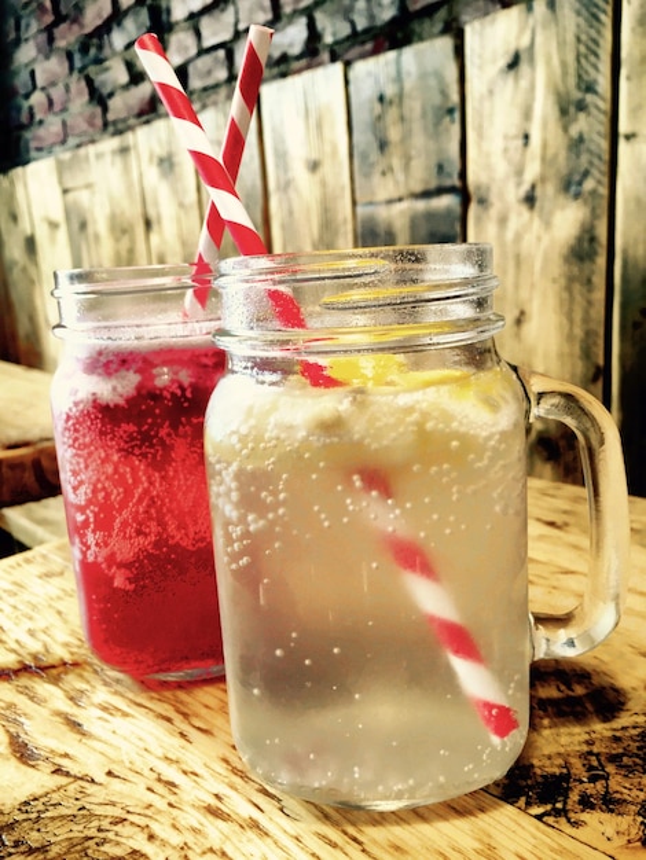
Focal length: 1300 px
The span of the glass mason jar with handle at (386,525) from edge to edge is 104 millimeters.
Measured along its longest side, the red drink at (140,485) is about 120 millimeters.
The glass mason jar with handle at (386,525) appears at a camera distance of 326 millimeters.
